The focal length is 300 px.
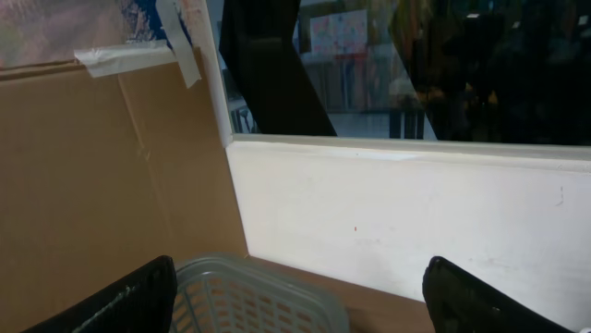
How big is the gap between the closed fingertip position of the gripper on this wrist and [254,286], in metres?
0.397

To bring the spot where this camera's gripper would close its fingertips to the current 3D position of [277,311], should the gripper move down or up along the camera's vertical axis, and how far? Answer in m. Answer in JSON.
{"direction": "down", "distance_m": 0.180}

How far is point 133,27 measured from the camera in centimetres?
55.2

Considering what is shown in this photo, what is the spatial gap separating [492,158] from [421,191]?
0.138 meters

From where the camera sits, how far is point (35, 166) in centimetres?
43.7

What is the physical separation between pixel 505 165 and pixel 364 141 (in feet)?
0.850

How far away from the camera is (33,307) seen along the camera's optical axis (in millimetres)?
450

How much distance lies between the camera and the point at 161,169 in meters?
0.625

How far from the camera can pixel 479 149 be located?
540 millimetres

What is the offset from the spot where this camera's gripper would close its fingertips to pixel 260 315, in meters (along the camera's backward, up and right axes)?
(-0.376, -0.201, -0.057)

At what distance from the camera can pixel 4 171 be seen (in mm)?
408

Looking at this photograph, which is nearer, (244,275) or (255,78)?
(244,275)

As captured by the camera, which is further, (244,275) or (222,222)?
(222,222)

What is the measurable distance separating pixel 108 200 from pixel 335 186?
45.4 centimetres

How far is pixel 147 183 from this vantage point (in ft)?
1.969

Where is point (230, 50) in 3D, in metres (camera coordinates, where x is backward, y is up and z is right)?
(-0.723, 0.281, -0.162)

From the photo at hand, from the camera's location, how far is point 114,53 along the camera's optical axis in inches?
20.58

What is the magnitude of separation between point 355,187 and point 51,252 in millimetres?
558

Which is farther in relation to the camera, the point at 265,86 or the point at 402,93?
the point at 265,86

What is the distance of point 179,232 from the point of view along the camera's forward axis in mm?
681

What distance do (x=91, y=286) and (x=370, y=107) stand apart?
2.022 feet

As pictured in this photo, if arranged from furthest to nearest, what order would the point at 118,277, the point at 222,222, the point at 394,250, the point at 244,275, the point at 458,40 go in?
the point at 222,222 → the point at 394,250 → the point at 118,277 → the point at 458,40 → the point at 244,275

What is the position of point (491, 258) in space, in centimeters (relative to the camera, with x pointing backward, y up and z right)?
(-58.4, -18.0, 38.2)

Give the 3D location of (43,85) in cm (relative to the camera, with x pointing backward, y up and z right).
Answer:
(-43.8, 12.0, -37.4)

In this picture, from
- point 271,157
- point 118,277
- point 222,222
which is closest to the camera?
point 118,277

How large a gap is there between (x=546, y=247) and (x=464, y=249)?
13.0 cm

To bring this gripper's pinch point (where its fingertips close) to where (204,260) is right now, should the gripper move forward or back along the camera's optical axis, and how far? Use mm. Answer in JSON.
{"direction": "forward", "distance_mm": 396}
